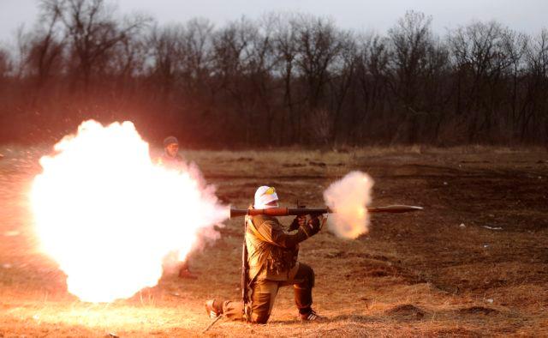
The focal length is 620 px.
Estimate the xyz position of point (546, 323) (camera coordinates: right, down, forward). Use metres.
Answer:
(3.35, 1.90, 7.65)

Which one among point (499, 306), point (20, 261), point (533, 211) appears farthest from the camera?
point (533, 211)

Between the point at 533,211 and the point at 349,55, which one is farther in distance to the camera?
the point at 349,55

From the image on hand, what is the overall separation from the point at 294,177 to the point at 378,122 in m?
33.2

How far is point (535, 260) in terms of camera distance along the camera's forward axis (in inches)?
498

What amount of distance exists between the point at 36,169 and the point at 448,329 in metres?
12.5

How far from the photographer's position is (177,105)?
54.5 meters

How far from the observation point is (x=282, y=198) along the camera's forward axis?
20406 mm

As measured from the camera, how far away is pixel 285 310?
928cm

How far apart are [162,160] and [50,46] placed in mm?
47493

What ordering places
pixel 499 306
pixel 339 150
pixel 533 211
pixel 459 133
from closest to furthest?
pixel 499 306 → pixel 533 211 → pixel 339 150 → pixel 459 133

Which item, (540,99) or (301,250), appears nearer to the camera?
(301,250)

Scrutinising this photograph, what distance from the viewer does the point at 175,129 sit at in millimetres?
52219

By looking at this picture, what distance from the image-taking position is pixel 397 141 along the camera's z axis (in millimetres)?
51562

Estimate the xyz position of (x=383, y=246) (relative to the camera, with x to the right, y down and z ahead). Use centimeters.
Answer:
(269, 191, 1533)

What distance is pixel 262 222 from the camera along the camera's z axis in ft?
25.7

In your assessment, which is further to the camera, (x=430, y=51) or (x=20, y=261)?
(x=430, y=51)

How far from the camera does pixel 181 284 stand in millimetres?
11320

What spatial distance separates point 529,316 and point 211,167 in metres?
22.0

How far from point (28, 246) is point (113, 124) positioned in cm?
472

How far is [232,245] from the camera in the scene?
15.0 meters

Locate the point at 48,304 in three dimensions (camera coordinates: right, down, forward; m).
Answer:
(-3.33, 2.01, 9.20)

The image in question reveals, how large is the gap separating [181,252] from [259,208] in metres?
4.18
